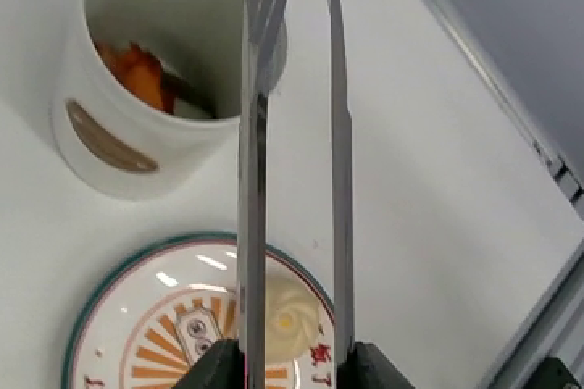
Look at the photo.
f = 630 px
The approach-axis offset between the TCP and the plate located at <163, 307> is 17.5 centimetres.
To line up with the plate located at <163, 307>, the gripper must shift left.
